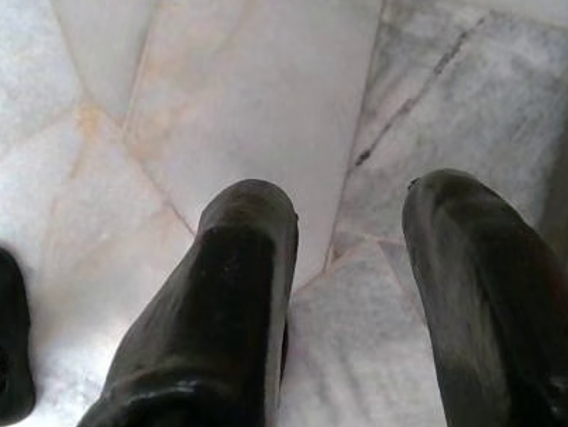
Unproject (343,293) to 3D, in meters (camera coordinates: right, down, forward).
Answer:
(0.068, 0.092, 0.652)

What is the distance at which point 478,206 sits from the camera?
0.08 metres

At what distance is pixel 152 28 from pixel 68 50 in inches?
3.72

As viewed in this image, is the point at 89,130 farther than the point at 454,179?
Yes

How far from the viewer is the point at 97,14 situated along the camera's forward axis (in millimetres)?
662

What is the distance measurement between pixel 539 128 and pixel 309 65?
0.28 m

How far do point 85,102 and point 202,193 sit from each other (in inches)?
6.33

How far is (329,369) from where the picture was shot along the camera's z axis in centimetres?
64.9

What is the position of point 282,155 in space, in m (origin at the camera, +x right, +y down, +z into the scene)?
(-0.001, -0.064, 0.655)

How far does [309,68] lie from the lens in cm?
66.0

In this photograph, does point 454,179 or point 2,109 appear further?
point 2,109

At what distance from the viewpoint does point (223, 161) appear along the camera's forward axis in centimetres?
65.3

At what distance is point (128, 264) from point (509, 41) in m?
0.51

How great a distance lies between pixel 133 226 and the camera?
651mm

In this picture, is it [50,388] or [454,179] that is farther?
[50,388]

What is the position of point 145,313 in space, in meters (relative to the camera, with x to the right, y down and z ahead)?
(-0.019, 0.014, 0.079)

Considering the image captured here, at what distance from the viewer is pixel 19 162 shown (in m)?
0.66

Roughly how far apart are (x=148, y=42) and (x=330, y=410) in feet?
1.51

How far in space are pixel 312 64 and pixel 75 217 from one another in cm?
31.3

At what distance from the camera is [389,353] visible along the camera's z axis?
0.65 m

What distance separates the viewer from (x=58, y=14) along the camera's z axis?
66.2 centimetres
